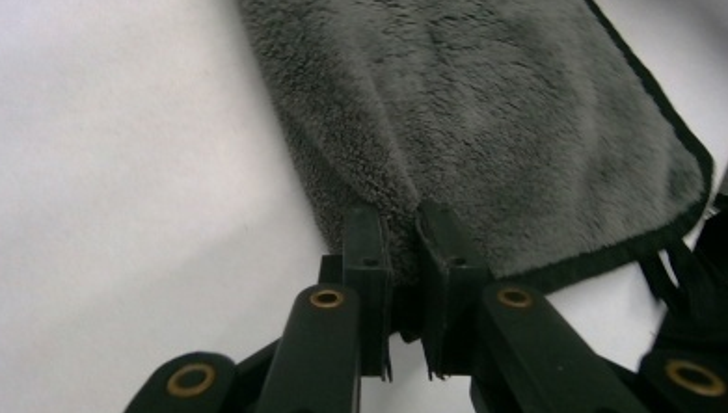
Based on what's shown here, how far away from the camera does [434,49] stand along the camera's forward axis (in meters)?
0.152

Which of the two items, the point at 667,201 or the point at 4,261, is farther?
the point at 667,201

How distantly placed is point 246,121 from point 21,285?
0.243 ft

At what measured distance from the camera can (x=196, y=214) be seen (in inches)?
4.55

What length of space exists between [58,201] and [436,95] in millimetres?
118

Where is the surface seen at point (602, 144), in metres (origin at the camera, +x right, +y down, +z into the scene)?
(0.094, -0.025, 0.161)

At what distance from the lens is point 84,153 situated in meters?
0.113

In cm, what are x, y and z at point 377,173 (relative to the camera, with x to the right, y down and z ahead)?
(0.3, -0.9, 11.1)

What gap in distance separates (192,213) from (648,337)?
15.4cm

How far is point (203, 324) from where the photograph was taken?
0.106 m

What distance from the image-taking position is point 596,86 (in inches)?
6.86

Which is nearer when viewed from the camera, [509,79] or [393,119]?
[393,119]

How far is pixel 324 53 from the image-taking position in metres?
0.124

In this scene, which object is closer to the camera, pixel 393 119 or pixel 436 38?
pixel 393 119

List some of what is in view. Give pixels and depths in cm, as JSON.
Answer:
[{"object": "plush fabric", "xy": [481, 129], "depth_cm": 14.1}]

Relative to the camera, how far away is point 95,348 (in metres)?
0.097

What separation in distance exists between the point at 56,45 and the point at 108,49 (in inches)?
0.55

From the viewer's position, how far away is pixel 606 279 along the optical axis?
140 mm
